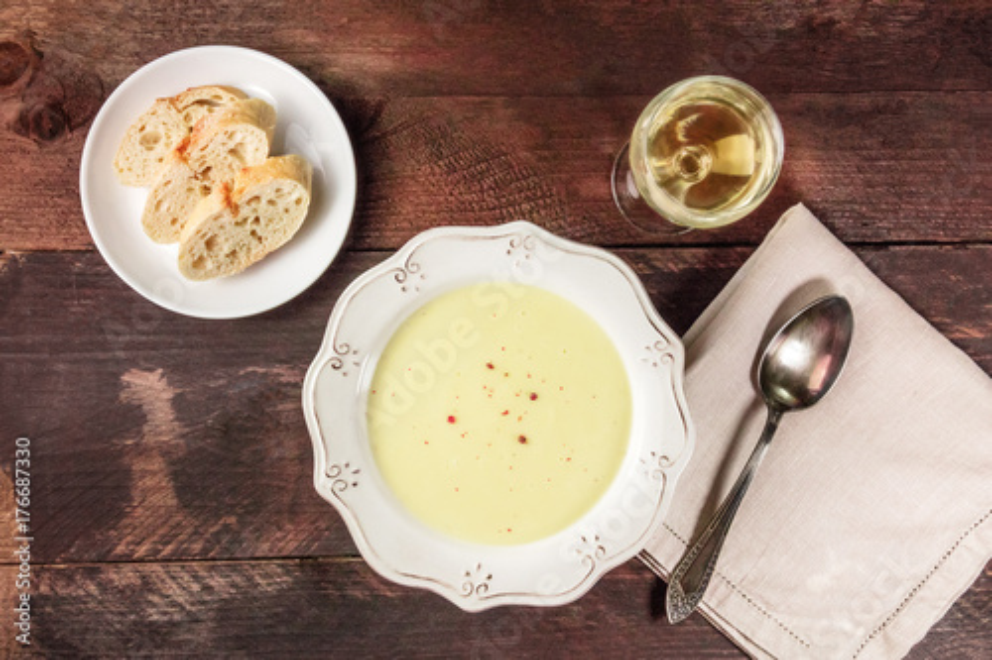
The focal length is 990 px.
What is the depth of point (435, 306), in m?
0.584
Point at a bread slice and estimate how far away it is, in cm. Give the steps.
Pixel: (247, 219)
Endpoints: (181, 272), (310, 167)
Size in the image = √((310 − 181)² + (272 − 167)²) = 166 px
Physical size ≈ 10.0 cm
Distance = focal length × physical size / size in the image = 990 × 10.0 / 166 = 59.6 cm
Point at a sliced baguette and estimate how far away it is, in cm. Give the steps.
Pixel: (207, 165)
Endpoints: (145, 232), (266, 104)
Size in the image = √((266 − 145)² + (232 − 104)²) = 176 px
Physical size ≈ 10.7 cm
Distance = focal length × physical size / size in the image = 990 × 10.7 / 176 = 60.2 cm
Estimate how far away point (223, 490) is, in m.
0.639
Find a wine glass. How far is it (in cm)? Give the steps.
Pixel: (699, 157)
Endpoints: (621, 213), (770, 106)
Size in the image = √((770 − 621)² + (213 − 106)²) = 183 px
Physical size ≈ 11.2 cm
Distance = focal length × physical size / size in the image = 990 × 11.2 / 183 = 60.6 cm
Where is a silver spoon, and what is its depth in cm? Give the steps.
Pixel: (784, 391)
Endpoints: (669, 617), (840, 296)
Size in the image = √((840 − 669)² + (617 − 296)²) = 364 px
Physical size ≈ 21.9 cm
Distance = focal length × physical size / size in the image = 990 × 21.9 / 364 = 59.6 cm
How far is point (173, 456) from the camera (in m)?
0.640
